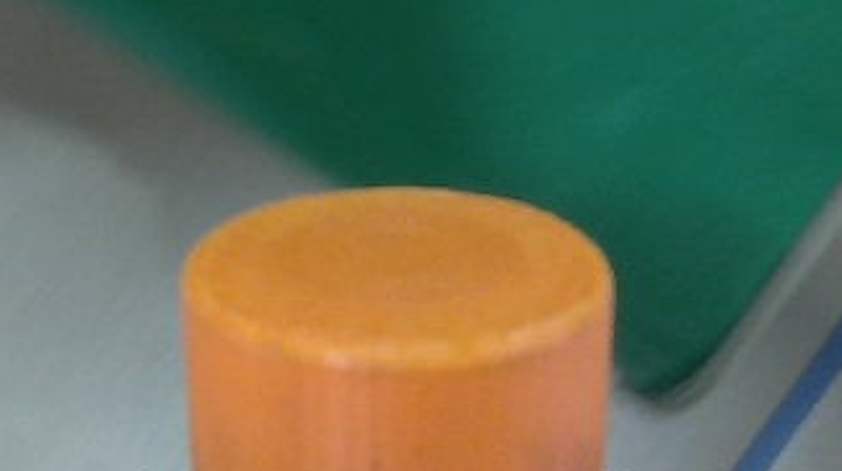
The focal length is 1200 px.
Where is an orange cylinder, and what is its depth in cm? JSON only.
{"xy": [400, 345], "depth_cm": 11.6}
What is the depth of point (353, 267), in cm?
13.2
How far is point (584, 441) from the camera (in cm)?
12.6
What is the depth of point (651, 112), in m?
0.208
